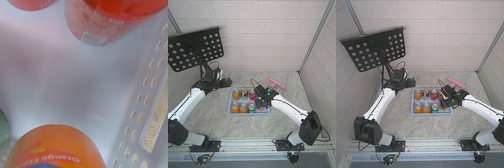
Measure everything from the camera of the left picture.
Input: please estimate depth for the spot at x=4, y=76
(Unit: cm) Leave out the unit.
Output: 21.7
Input: Depth reading at the spot at x=41, y=101, in cm? Leave out the unit.
Output: 22.2
Input: Which is the closer of the two, the spot at x=37, y=0 or the spot at x=59, y=45?
Output: spot at x=37, y=0
Input: Depth reading at the spot at x=109, y=11, in cm? Leave out the unit.
Output: 12.5
